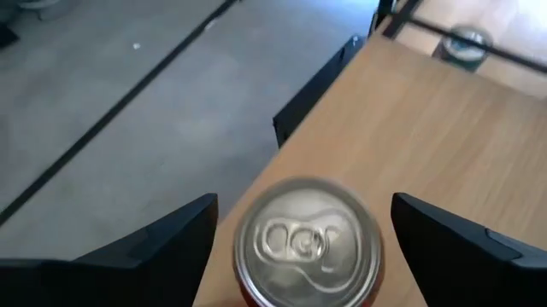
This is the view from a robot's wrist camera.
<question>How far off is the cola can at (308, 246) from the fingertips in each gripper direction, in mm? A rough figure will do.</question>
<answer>right 2; down 10; back 13</answer>
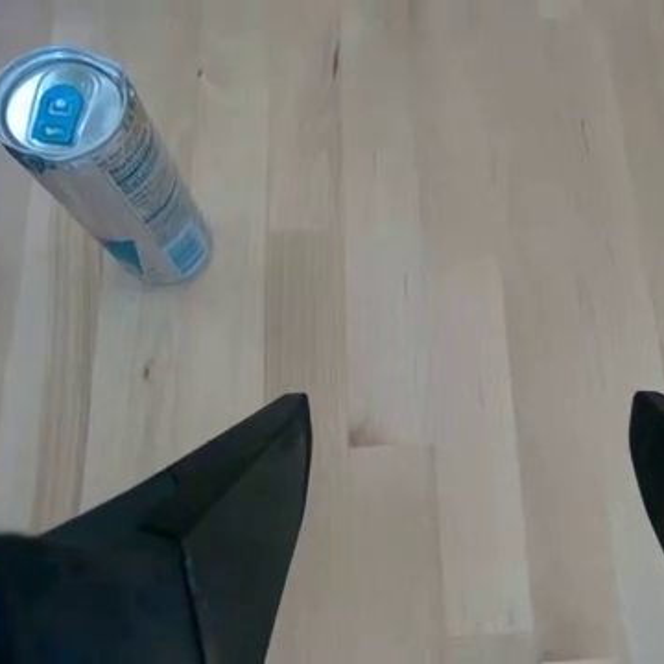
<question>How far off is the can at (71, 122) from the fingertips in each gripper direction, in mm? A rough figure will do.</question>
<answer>left 142; up 50; forward 144</answer>
